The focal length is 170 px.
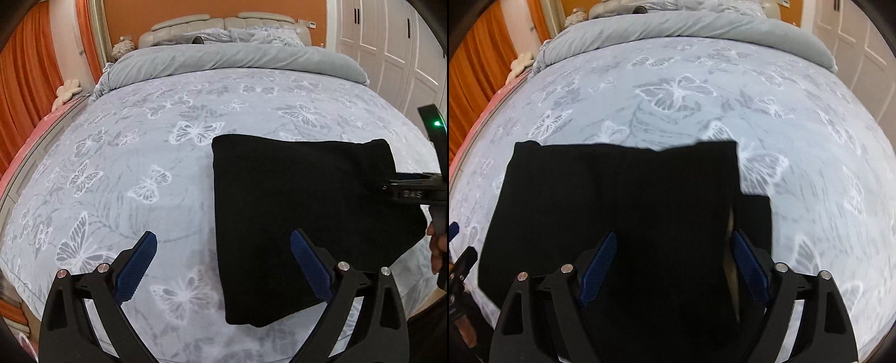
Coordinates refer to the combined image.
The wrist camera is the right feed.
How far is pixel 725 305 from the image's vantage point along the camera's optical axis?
0.319 feet

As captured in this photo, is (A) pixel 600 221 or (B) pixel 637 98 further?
(B) pixel 637 98

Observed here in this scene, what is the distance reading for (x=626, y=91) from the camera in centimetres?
29.2

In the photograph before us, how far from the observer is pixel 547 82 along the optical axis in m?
0.467

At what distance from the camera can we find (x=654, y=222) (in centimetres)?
11.9

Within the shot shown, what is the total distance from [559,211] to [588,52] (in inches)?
38.11

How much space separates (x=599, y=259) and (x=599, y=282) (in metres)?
0.013

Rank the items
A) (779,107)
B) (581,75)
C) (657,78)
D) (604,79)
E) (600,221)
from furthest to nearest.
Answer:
(581,75) → (604,79) → (657,78) → (779,107) → (600,221)

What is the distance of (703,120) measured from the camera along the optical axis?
22.6cm

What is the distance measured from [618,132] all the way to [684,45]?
19.45 inches

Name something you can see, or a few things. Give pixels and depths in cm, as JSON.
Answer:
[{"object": "pants", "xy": [622, 201], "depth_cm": 12.8}]

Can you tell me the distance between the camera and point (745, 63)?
1.134 feet

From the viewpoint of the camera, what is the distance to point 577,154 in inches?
5.89

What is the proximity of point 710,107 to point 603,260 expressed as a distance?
0.801 ft

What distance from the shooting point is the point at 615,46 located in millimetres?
580

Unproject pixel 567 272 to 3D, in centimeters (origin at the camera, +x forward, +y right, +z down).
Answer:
(6.2, -4.9, 3.9)

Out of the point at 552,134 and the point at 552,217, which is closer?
the point at 552,217

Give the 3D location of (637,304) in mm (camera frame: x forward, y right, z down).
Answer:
(103, -26, 84)
